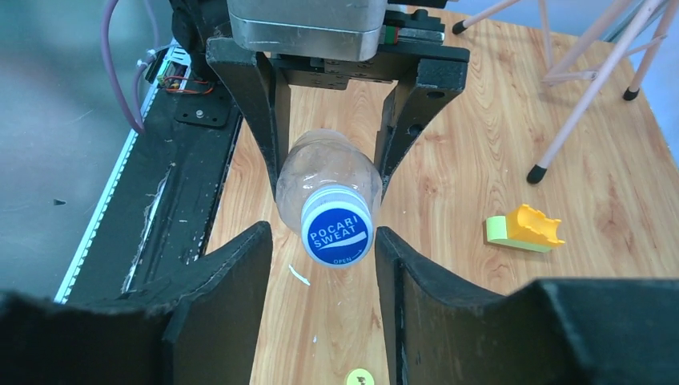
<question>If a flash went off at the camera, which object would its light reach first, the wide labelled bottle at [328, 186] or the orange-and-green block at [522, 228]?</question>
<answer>the wide labelled bottle</answer>
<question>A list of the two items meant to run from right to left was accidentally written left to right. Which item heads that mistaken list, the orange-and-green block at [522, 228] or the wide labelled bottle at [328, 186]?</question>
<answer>the wide labelled bottle</answer>
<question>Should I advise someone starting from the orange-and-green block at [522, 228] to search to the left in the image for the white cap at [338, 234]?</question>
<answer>yes</answer>
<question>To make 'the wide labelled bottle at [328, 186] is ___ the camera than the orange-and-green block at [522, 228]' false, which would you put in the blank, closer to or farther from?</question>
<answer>farther from</answer>
